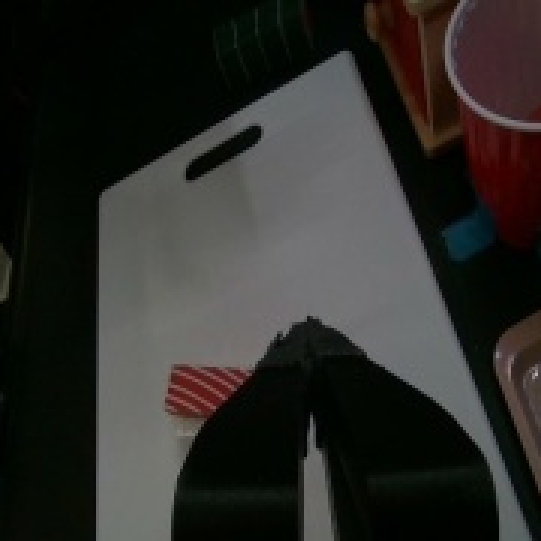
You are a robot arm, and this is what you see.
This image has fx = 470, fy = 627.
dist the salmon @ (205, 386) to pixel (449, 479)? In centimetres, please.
29.0 cm.
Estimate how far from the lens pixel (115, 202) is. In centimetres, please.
52.3 cm.
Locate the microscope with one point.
No microscope in view, so I can't say.
